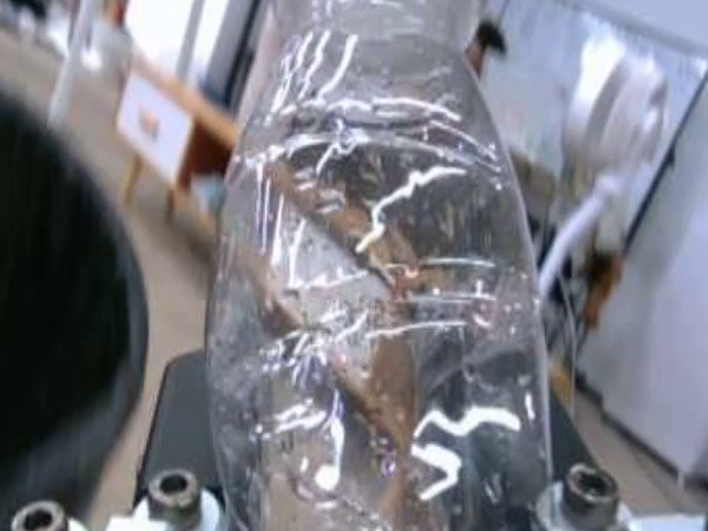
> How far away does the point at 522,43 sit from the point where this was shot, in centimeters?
Approximately 493.3cm.
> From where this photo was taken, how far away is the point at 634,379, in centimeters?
It's about 402.3cm away.
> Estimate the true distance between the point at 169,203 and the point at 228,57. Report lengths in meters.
The distance is about 1.756m.
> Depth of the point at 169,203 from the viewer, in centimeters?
Close to 270.1cm.
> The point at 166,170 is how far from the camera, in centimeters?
Maybe 219.6cm.
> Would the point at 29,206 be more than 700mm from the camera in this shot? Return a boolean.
False
